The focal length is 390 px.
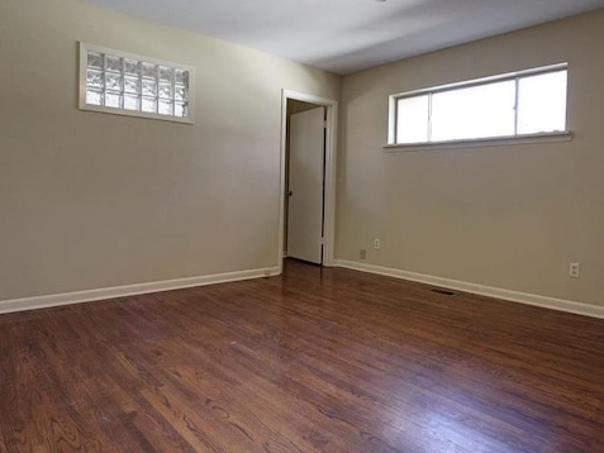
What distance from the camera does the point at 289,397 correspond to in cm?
185

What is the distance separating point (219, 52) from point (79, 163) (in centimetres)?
178

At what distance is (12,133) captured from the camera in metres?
2.91

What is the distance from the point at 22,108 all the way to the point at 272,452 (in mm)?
3033

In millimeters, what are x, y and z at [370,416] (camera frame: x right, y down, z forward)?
(290, 807, 1696)

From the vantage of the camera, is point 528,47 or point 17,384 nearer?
point 17,384

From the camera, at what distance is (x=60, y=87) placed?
3108 mm

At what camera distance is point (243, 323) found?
2.88m

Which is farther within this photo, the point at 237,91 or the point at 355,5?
the point at 237,91

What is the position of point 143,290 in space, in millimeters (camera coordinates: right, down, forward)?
(-1469, 589, 3661)

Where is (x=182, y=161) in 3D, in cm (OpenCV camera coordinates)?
(-116, -64, 382)

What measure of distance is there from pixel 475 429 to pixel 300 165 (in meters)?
4.34

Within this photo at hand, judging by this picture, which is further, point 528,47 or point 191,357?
point 528,47

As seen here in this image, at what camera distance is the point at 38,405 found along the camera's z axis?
1.72 m

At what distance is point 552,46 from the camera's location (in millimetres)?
3337

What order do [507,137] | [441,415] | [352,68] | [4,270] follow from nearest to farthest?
1. [441,415]
2. [4,270]
3. [507,137]
4. [352,68]

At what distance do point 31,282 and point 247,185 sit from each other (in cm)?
216

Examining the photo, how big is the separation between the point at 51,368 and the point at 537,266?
12.2 feet

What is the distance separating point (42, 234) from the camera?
3.11 m

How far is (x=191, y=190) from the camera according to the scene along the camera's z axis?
3.91 metres

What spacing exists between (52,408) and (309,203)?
13.2 ft

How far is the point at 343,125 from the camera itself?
203 inches

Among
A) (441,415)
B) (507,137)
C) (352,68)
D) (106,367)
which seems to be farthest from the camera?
(352,68)
